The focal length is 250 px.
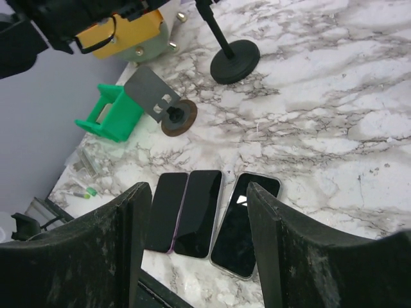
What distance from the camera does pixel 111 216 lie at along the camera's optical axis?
0.304 feet

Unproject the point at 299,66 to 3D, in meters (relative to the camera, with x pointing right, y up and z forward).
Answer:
(0.167, 0.164, 0.458)

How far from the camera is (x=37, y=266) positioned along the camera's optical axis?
0.05m

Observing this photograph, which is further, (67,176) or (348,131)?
(67,176)

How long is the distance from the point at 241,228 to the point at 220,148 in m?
0.16

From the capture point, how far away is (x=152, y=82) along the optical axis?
48.5 cm

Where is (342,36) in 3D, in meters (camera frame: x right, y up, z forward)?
(0.238, 0.210, 0.438)

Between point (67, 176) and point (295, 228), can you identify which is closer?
point (295, 228)

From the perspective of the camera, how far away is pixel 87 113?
0.79m

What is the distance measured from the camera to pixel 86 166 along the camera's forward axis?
0.65m

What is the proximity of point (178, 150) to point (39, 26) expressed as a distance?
299 millimetres

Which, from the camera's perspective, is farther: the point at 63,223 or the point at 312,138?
the point at 63,223

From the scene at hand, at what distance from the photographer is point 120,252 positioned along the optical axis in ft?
0.32

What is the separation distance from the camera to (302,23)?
501 mm

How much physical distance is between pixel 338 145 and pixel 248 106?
7.04 inches

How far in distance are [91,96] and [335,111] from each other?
709 millimetres

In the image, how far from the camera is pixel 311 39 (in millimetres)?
471
